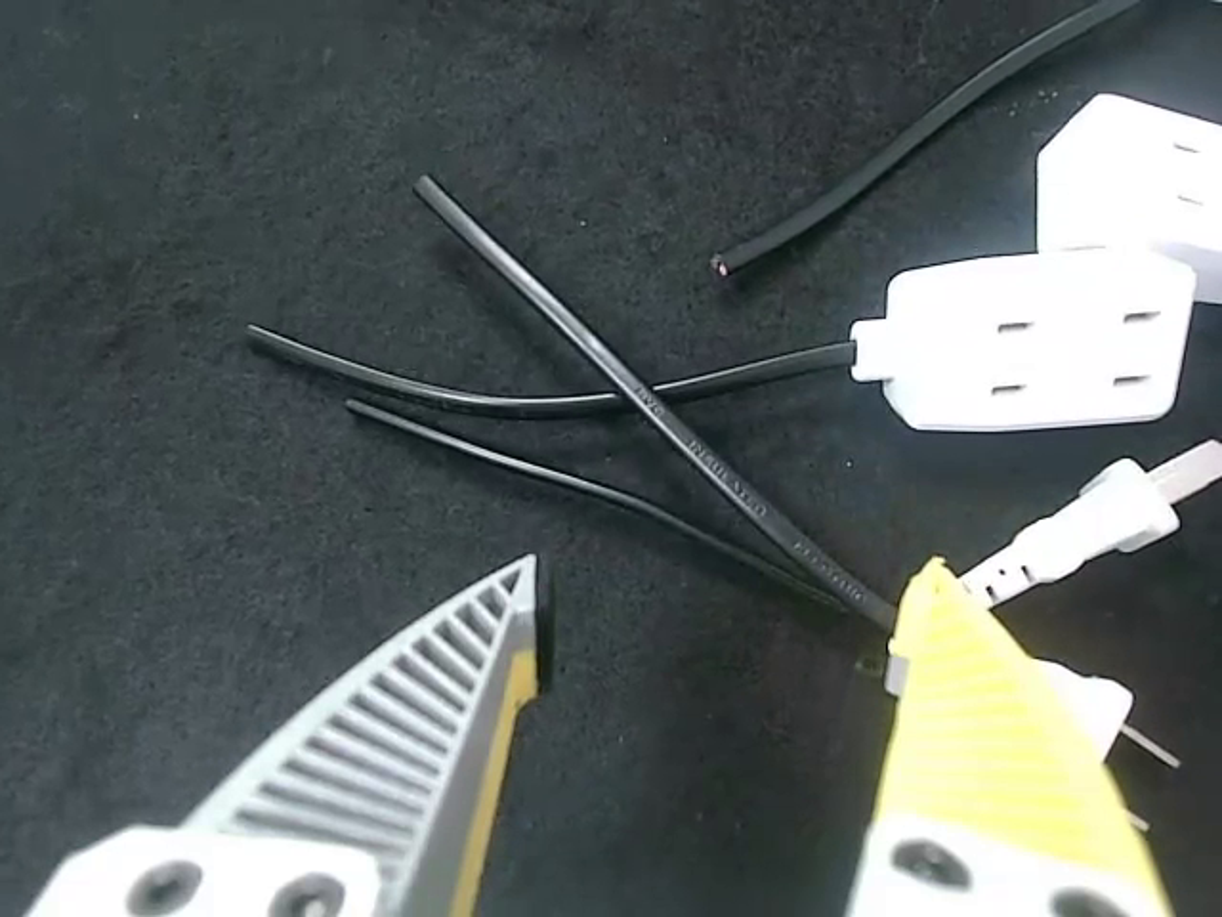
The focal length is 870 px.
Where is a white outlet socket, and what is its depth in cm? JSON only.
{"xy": [1032, 342], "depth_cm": 15.7}
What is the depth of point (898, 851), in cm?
8.0
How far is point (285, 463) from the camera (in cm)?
17.9
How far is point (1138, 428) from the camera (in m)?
0.17
